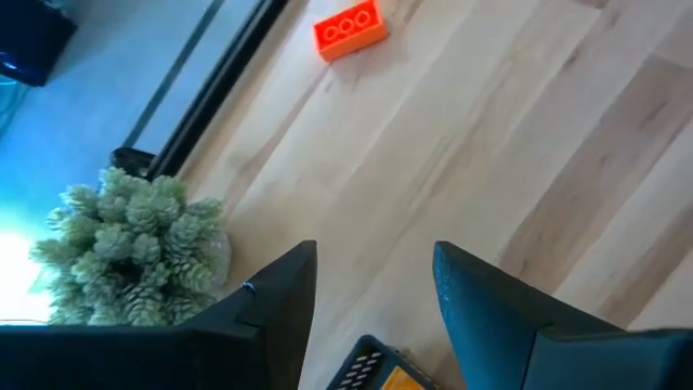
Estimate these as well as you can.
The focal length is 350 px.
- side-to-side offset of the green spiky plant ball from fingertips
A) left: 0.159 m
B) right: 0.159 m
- A
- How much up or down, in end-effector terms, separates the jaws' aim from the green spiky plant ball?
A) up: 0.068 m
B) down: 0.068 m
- B
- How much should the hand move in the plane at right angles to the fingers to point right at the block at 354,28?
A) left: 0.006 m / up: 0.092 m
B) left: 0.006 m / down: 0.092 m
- A
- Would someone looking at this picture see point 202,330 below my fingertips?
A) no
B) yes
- B
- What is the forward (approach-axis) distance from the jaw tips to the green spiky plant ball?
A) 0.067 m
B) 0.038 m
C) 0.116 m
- C
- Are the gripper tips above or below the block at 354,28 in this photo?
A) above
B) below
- B
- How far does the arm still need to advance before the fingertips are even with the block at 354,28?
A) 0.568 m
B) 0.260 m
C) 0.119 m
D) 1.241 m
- B
